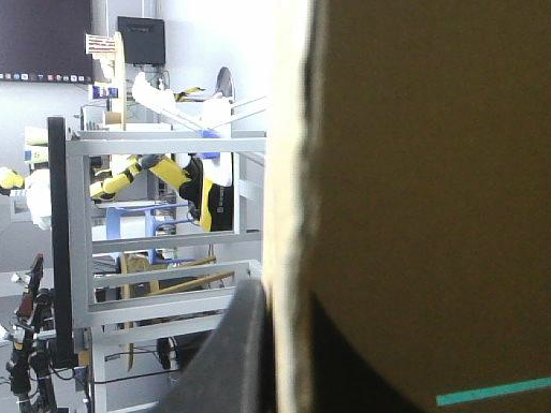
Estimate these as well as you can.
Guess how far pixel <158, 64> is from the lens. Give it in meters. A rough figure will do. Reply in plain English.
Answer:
Pixel <158, 64> appears at a camera distance of 4.4 metres.
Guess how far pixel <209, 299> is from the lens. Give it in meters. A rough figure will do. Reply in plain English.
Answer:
Pixel <209, 299> appears at a camera distance of 1.5 metres.
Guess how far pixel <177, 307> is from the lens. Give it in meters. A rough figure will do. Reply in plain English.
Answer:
Pixel <177, 307> appears at a camera distance of 1.5 metres.
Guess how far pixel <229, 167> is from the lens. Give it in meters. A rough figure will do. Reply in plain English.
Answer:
Pixel <229, 167> appears at a camera distance of 3.0 metres.
